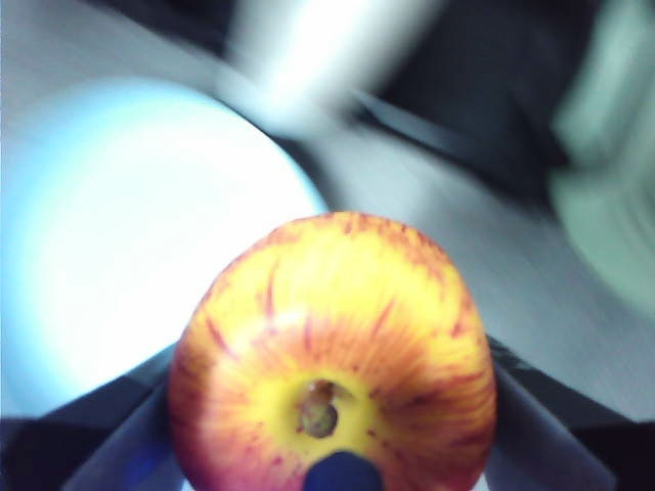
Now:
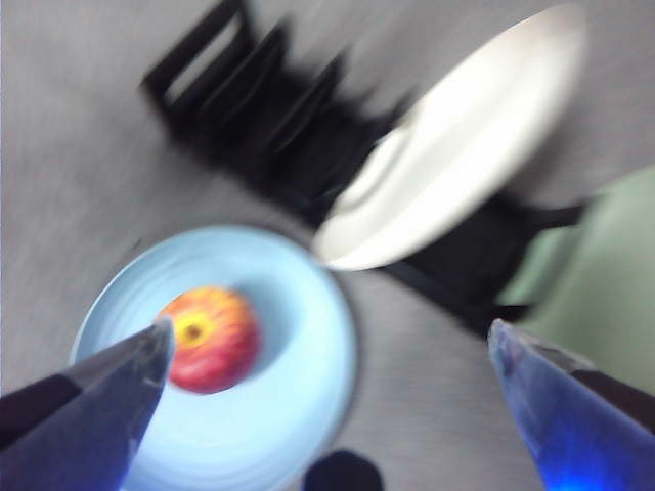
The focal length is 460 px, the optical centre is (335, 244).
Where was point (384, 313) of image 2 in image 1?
[372, 197]
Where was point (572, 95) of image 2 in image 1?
out of view
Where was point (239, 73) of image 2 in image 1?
out of view
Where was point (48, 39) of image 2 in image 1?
out of view
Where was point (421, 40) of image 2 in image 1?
out of view
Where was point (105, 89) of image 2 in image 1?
out of view
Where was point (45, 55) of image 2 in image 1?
out of view
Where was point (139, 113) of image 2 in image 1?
out of view
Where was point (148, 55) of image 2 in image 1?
out of view
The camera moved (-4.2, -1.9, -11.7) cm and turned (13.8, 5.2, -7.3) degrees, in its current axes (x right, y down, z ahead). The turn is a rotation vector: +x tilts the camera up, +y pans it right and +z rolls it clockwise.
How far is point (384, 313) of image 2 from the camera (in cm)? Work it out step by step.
In image 1: (372, 197)
Lens distortion: small
Without the rotation = (372, 197) rotated by (-13.8, -5.2, 7.3) degrees = (329, 311)
Parallax in x = 329 - 384 = -55 px
Pixels from centre = 329 - 335 = -6 px
Depth = (focal length * move right - pixels from centre * move ahead) / parallax = (460 * (-4.2) - (-6) * (-11.7)) / (-55) = (-1932 - 70.2) / (-55) = -2002.2 / (-55) = 36.4 cm
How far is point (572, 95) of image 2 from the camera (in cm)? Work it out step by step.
In image 1: out of view, so can't triangulate
Depth ≈ 43.1 cm
